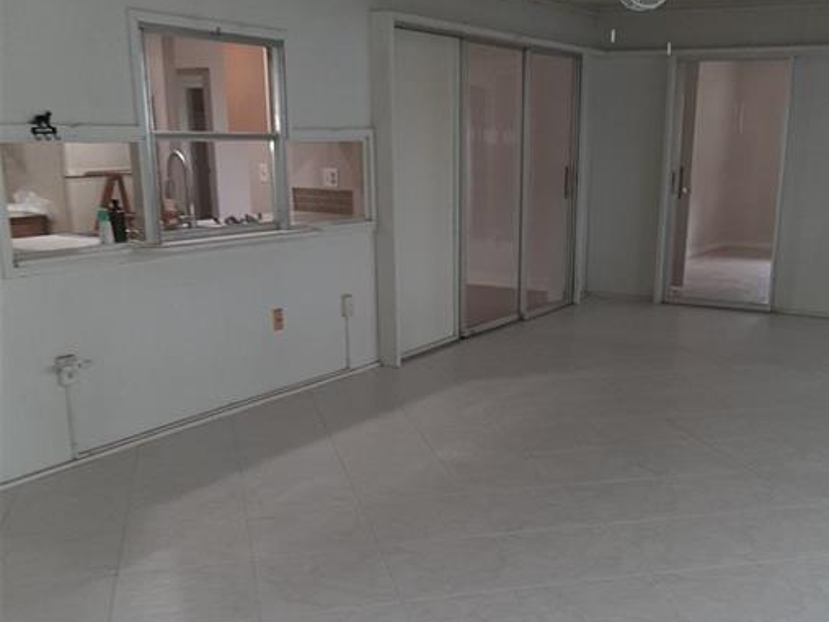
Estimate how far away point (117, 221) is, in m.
4.254
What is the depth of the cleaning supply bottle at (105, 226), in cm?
424.5
